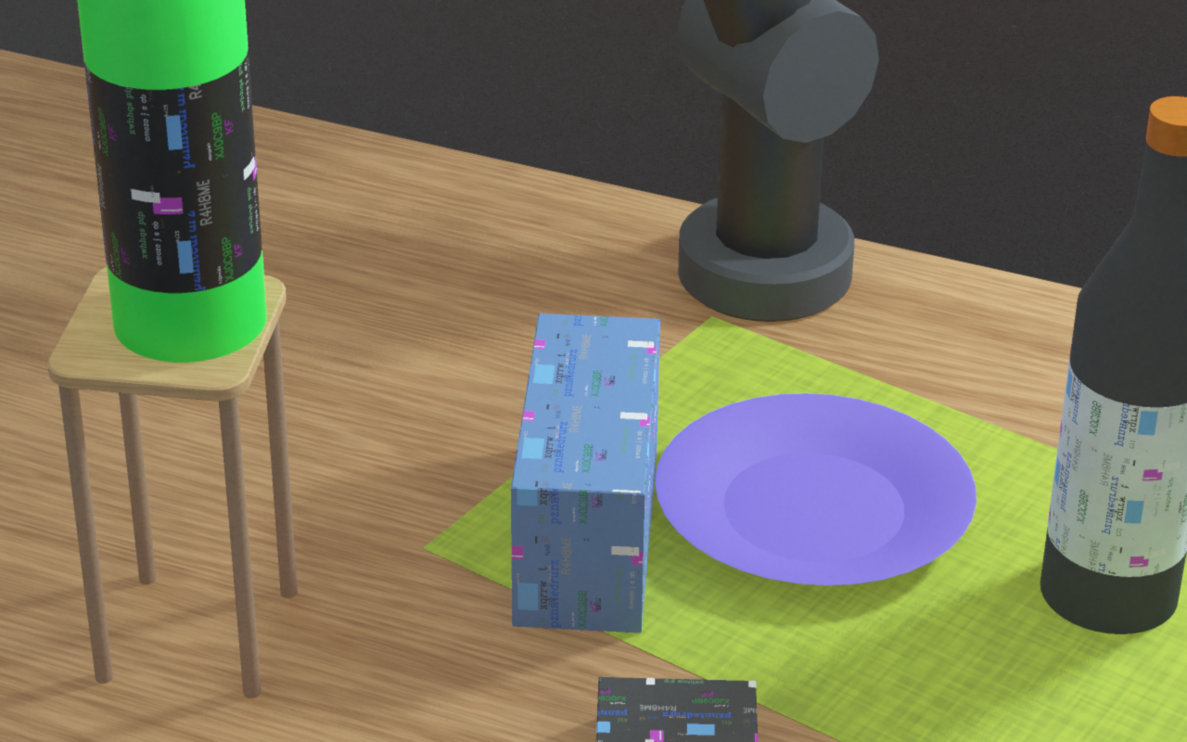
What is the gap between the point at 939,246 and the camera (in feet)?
10.73

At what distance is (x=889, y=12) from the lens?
12.449 feet

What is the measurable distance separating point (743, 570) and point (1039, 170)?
205.9 centimetres

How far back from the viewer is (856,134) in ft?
11.49

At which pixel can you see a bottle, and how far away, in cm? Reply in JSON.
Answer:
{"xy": [1128, 413], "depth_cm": 137.0}

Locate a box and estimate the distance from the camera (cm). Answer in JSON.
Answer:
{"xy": [585, 474], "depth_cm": 140.6}

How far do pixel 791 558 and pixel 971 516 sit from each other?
0.344ft

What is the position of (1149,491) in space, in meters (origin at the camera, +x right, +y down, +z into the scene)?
(0.290, 0.063, 1.395)

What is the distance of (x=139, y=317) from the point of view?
1.29m

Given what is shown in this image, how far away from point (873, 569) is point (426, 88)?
2212 millimetres

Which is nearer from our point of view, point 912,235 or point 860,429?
point 860,429

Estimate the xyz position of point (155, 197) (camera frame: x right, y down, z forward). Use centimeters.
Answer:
(-20.5, -8.1, 124.9)

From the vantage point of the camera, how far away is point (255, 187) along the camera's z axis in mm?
1285

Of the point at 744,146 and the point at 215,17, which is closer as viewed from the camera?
the point at 215,17

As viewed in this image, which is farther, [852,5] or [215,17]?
[852,5]

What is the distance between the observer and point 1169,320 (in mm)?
1342

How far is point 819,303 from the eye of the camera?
170.3 centimetres

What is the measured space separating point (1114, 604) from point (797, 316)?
0.34m

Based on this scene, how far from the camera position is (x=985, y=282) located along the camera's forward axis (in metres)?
1.75
